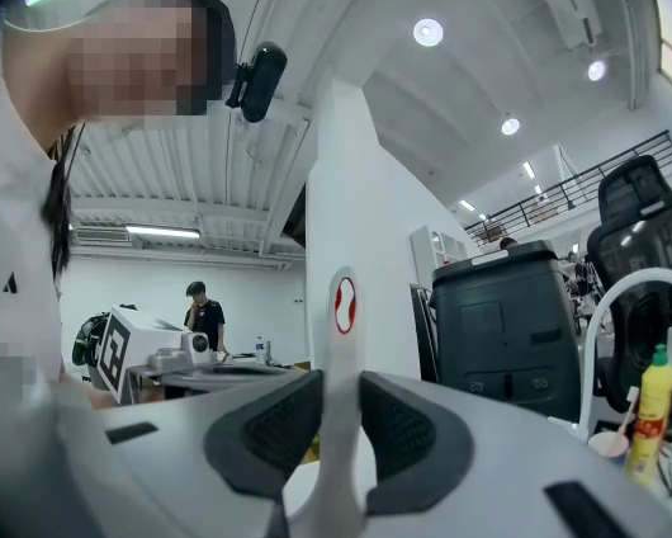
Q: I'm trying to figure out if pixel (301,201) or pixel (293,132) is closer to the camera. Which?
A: pixel (293,132)
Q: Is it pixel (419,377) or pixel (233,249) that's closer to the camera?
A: pixel (419,377)
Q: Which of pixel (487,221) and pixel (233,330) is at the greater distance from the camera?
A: pixel (487,221)
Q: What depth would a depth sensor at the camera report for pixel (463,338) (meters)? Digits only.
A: 0.60
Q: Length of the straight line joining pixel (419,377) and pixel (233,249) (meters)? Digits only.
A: 4.09
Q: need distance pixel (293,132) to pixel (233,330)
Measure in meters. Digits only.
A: 3.38
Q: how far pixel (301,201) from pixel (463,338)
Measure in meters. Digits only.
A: 2.52
